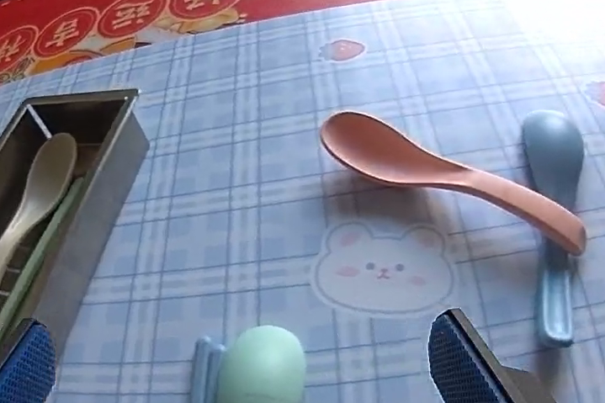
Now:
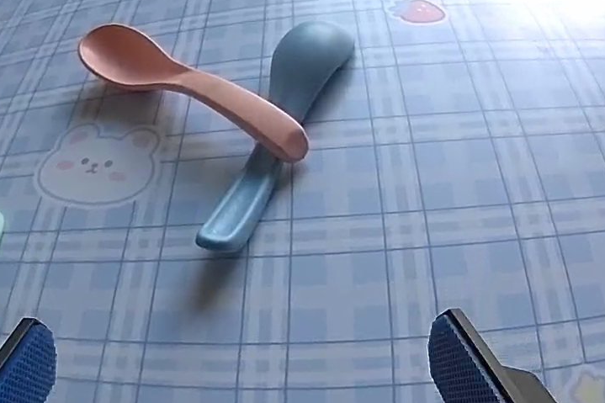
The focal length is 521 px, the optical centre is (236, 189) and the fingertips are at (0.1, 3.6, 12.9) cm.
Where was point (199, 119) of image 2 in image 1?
[473, 215]
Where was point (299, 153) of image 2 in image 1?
[582, 245]
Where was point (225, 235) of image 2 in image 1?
[566, 334]
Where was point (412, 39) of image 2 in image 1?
out of view
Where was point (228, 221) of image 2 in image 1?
[561, 319]
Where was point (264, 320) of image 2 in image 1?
[595, 395]
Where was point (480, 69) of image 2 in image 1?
out of view
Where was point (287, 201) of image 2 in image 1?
[579, 289]
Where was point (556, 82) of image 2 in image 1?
out of view
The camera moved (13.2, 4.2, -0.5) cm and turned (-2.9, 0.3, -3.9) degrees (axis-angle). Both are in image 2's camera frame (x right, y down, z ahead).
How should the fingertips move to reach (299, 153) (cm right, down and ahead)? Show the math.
Match in image 1: (582, 245)
Lens distortion: too large to triangulate
Depth ≈ 20.8 cm
Right of the camera = (x - centre x) × depth / focal length = (299 - 236) × 20.8 / 521 = 2.5 cm
Down from the camera = (y - centre y) × depth / focal length = (153 - 189) × 20.8 / 521 = -1.4 cm
From the fingertips = (right, down, depth) - fingertips = (2.5, -1.4, 20.8) - (0.1, 3.6, 12.9) = (2.4, -5.0, 7.9) cm
Would closing now pinch that exact spot? no
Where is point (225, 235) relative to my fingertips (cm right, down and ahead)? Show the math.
Match in image 1: (566, 334)
Lens distortion: too large to triangulate
Depth ≈ 18.1 cm
Right of the camera = (x - centre x) × depth / focal length = (225 - 236) × 18.1 / 521 = -0.4 cm
Down from the camera = (y - centre y) × depth / focal length = (235 - 189) × 18.1 / 521 = 1.6 cm
From the fingertips = (right, down, depth) - fingertips = (-0.4, 1.6, 18.1) - (0.1, 3.6, 12.9) = (-0.5, -2.0, 5.2) cm
Would closing now pinch that exact spot? no
